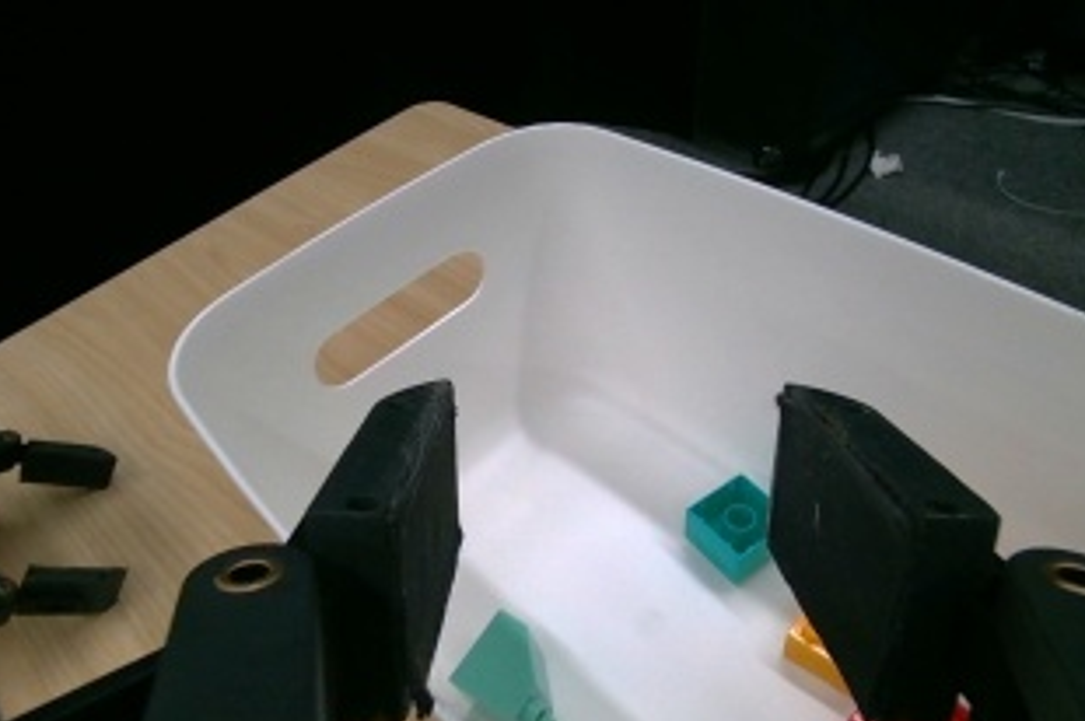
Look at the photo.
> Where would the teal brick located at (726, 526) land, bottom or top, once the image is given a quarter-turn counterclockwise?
top
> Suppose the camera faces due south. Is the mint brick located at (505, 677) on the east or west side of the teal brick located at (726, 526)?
east
